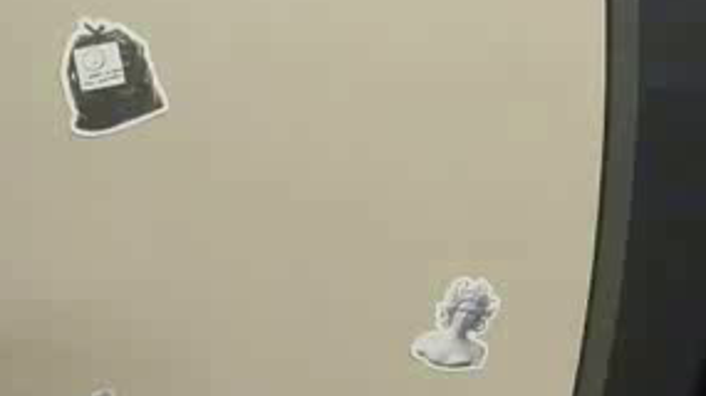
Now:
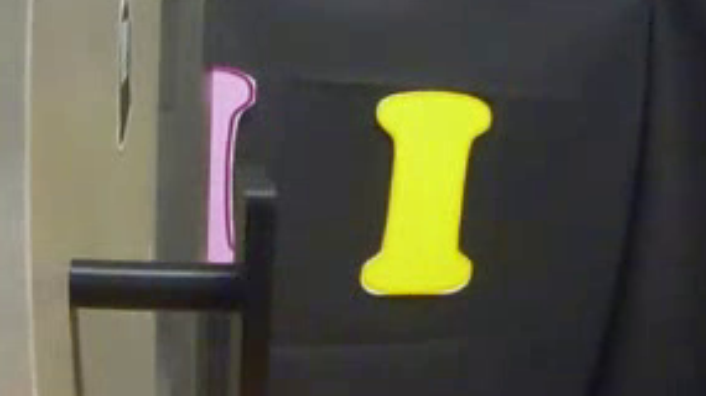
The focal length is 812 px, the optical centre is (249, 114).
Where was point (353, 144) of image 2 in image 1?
hidden
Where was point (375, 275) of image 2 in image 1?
hidden
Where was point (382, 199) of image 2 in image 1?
hidden
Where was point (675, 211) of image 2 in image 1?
out of view
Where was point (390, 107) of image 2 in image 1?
hidden
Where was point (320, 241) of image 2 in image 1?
hidden
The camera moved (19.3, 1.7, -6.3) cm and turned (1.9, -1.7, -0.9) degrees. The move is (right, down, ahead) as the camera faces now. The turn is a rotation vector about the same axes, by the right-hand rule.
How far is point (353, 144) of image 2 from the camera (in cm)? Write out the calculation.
Same point in image 1: hidden, so can't triangulate
Depth by eye: about 96.4 cm
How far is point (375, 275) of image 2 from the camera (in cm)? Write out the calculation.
Same point in image 1: hidden, so can't triangulate
Depth by eye: about 97.9 cm
